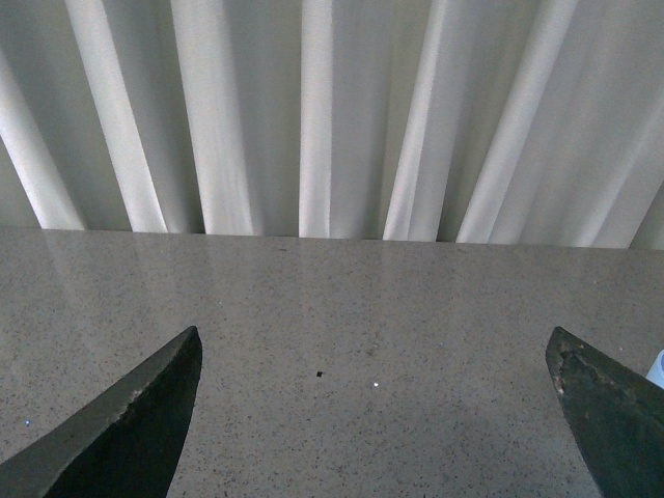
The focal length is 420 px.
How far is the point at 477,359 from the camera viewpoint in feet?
1.490

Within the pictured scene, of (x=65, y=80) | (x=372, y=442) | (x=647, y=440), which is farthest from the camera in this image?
(x=65, y=80)

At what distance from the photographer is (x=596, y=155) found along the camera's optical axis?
59.8 cm

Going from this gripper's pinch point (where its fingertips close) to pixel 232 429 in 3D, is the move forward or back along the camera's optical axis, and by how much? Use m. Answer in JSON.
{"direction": "forward", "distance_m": 0.271}

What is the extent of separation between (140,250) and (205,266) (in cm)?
11.6

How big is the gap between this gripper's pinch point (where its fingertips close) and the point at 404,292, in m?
0.462

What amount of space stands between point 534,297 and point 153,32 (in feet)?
2.006

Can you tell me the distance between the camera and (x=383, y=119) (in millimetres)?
592

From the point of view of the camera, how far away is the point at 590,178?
2.031ft

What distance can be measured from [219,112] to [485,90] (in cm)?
36.4

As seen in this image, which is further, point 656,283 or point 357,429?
point 656,283

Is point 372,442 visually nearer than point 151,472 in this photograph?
No

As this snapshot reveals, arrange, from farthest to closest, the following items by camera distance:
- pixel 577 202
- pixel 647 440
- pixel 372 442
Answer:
pixel 577 202 → pixel 372 442 → pixel 647 440

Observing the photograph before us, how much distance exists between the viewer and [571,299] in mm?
553

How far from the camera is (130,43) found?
0.512 meters

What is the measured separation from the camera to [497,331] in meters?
0.494

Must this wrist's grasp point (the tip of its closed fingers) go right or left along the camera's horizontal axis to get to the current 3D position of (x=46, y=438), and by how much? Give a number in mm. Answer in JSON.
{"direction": "left", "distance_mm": 53}

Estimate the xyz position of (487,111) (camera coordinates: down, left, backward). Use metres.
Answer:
(-0.204, -0.220, -0.584)

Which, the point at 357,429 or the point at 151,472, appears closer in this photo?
the point at 151,472

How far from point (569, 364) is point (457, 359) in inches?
15.06

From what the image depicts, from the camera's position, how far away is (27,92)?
21.83 inches

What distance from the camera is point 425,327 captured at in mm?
495

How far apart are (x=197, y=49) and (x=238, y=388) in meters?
0.403

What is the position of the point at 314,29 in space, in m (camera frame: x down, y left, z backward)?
(-0.265, 0.020, -0.483)

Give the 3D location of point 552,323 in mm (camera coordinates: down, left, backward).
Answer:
(84, -274, -510)

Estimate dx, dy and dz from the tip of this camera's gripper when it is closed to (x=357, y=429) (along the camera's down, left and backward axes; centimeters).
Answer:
(13.7, -1.5, -27.5)

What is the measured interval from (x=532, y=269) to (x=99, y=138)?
669 millimetres
